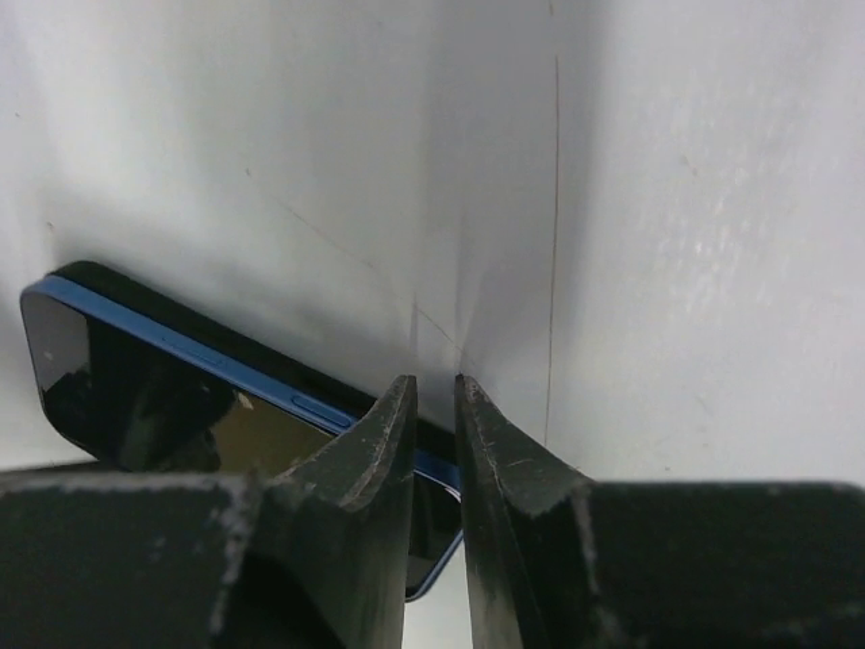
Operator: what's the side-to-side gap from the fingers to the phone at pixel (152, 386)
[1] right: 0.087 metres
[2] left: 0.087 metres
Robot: [2]
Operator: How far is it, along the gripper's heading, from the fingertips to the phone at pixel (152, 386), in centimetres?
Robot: 0.6 centimetres
